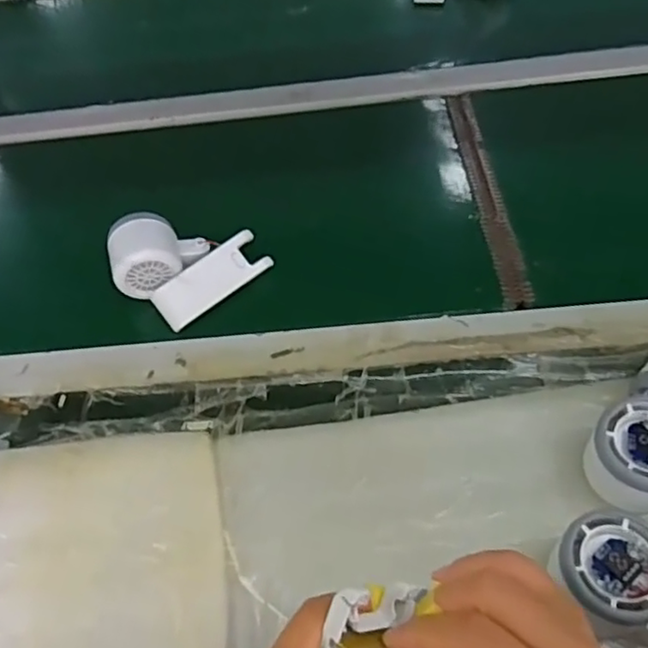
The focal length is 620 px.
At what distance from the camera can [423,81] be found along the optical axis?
2.323ft

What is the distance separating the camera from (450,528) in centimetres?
41.4

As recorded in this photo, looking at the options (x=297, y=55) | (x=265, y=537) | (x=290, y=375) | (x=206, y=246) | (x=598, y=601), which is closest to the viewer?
(x=598, y=601)

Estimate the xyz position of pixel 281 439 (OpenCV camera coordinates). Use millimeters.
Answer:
(-30, 82, 445)

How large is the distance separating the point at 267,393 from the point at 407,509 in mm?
134

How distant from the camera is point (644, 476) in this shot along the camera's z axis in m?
0.37

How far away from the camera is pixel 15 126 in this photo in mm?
713

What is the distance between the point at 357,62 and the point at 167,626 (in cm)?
66.5

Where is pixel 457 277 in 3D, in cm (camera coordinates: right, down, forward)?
(12.9, -4.5, 60.4)

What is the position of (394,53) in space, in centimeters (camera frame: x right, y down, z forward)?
(8.9, -34.0, 77.6)

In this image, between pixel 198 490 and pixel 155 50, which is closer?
pixel 198 490

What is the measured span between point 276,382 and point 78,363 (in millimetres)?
167

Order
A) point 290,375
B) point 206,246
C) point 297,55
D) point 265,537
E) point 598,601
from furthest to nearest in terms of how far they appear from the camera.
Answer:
1. point 297,55
2. point 206,246
3. point 290,375
4. point 265,537
5. point 598,601

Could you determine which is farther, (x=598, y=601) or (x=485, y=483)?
(x=485, y=483)

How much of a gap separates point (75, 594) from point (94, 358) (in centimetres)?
18.5

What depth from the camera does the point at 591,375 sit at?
18.04 inches

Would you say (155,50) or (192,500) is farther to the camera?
(155,50)

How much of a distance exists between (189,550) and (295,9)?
71.2 cm

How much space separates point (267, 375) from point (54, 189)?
429mm

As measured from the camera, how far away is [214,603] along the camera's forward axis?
15.16 inches

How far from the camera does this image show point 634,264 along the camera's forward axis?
71.0 cm

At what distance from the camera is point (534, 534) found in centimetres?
40.2

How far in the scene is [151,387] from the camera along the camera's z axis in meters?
0.49
